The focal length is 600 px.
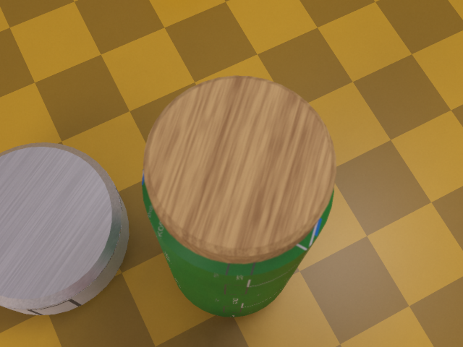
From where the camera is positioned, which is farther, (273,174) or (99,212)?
(99,212)

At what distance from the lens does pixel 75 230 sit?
289mm

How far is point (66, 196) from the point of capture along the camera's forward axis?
11.62 inches

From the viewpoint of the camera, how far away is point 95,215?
0.292m

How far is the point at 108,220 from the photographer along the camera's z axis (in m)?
0.291

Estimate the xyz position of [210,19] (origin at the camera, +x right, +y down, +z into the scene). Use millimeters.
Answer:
(-13, -97, 372)

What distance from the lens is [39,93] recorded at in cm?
35.3

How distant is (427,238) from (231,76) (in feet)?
0.607

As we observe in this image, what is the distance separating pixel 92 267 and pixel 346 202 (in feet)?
0.468

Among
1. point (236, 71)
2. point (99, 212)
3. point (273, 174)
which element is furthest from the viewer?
point (236, 71)

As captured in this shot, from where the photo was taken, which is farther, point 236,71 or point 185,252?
point 236,71

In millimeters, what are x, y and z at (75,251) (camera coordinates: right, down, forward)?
(-75, 37, 286)

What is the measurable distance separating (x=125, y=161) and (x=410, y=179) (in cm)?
16.3

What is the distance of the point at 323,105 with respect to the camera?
35.4 centimetres

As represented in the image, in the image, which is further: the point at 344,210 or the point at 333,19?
the point at 333,19

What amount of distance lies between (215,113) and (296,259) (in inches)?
2.20

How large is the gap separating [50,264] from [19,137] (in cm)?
9.5

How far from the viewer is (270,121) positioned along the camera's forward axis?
7.35 inches

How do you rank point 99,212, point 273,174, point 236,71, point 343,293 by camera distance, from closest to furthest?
point 273,174 → point 99,212 → point 343,293 → point 236,71

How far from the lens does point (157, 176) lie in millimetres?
180

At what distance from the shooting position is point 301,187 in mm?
180

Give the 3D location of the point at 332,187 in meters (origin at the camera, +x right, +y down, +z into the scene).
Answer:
(0.031, 0.004, 0.181)

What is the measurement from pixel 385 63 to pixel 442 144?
0.061 m
